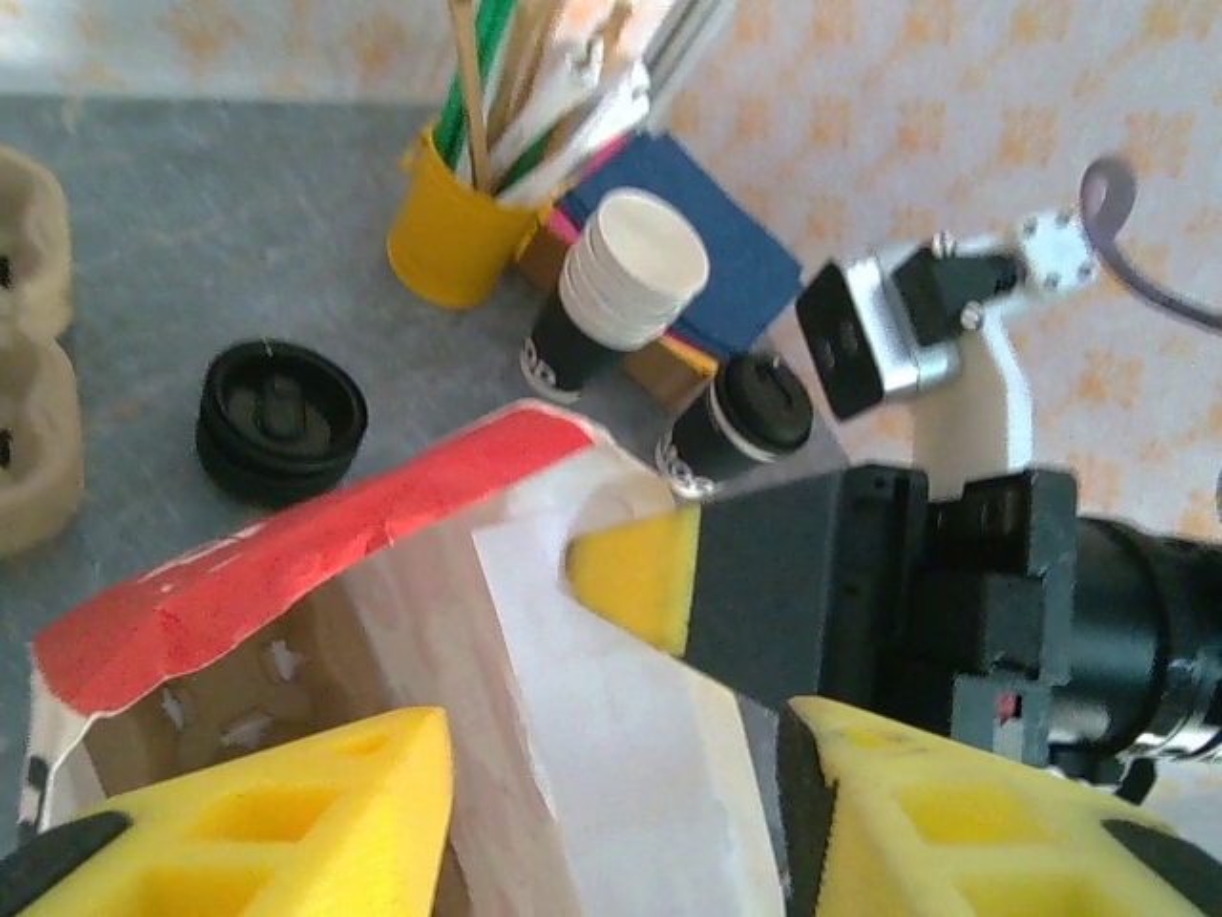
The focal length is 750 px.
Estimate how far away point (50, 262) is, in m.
0.373
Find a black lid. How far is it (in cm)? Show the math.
Pixel: (281, 411)
Edge pixels: (265, 504), (296, 346)
Size in pixels = sqrt((296 - 265)^2 + (504 - 346)^2) = 161 px
Physical size ≈ 9.5 cm
Distance = focal length * physical size / size in pixels = 750 * 9.5 / 161 = 44.3 cm
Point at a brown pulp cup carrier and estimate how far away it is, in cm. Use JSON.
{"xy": [41, 405], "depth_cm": 34.1}
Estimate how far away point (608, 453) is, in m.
0.180
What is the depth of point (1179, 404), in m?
0.613
